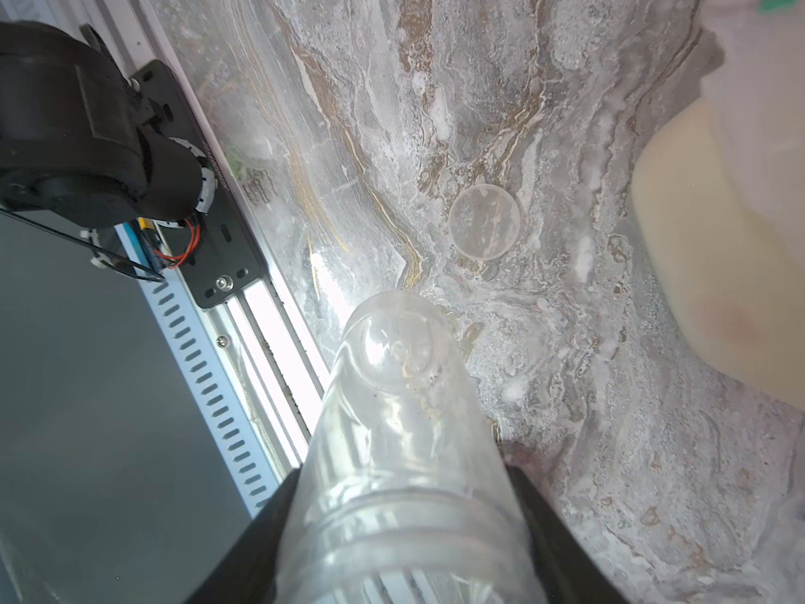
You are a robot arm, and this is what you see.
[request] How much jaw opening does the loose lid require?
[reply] 5.6 centimeters
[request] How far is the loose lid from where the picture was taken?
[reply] 27.2 centimeters
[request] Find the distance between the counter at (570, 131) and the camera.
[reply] 25.9 centimeters
